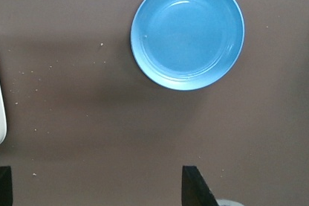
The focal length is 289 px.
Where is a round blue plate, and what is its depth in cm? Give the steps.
Pixel: (188, 33)
Edges: (130, 34), (244, 34)
Span in the image = 244 - 130 = 114 px
Real span ≈ 19.8 cm
Depth = focal length * real span / span in the image = 289 * 19.8 / 114 = 50.2 cm
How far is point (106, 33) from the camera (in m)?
0.518
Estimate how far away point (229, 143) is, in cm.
58.0
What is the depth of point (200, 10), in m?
0.503
